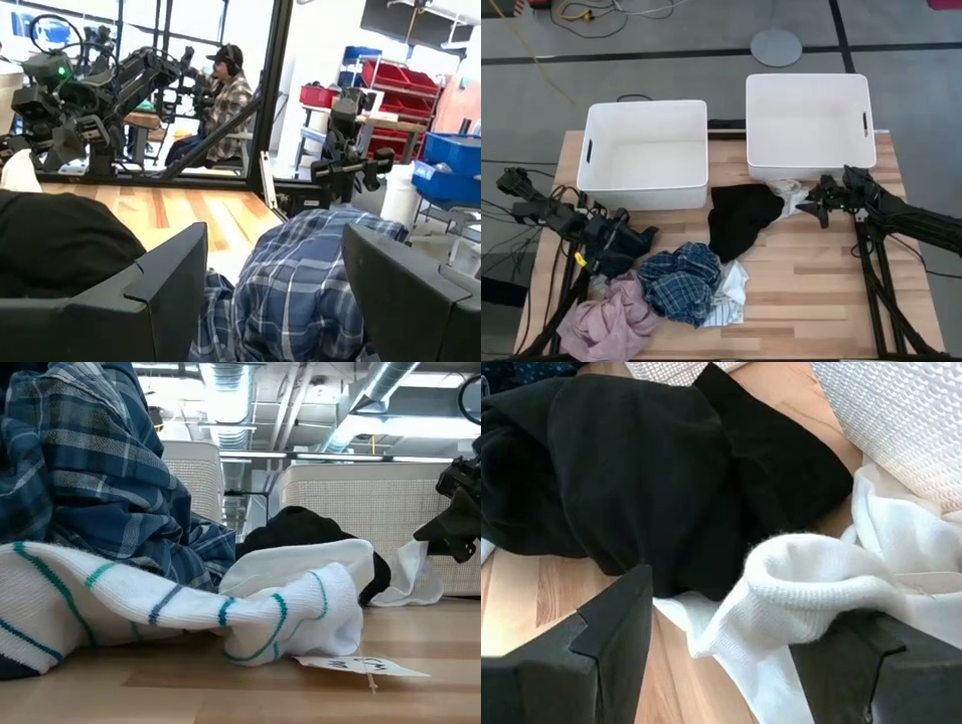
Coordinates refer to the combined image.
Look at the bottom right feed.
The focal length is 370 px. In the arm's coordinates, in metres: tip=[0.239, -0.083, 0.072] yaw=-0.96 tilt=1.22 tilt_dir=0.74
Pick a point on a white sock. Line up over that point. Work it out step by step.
White sock: at (846, 580)
Spot straight below the gripper: (762, 690)
Gap right in the picture ≈ 0.031 m
Gap up in the picture ≈ -0.024 m, after correcting for the viewing angle (in raw pixels, the point is above the landing spot)
Picture right, in the arm's axes = (cos(yaw), sin(yaw)) = (cos(-0.96), sin(-0.96)) = (0.574, -0.819)
Picture up, in the arm's axes = (-sin(yaw), cos(yaw)) = (0.819, 0.574)
Move = gap right · picture right + gap up · picture up = 0.031 · (0.574, -0.819) + (-0.024) · (0.819, 0.574) = (-0.002, -0.039) m
Goal = tip + move = (0.239, -0.083) + (-0.002, -0.039) = (0.237, -0.122) m
Length of the move = √((-0.002)² + (-0.039)²) = 0.039 m
Lined up already (within 0.02 m)? 0.039 ≥ 0.02, so no
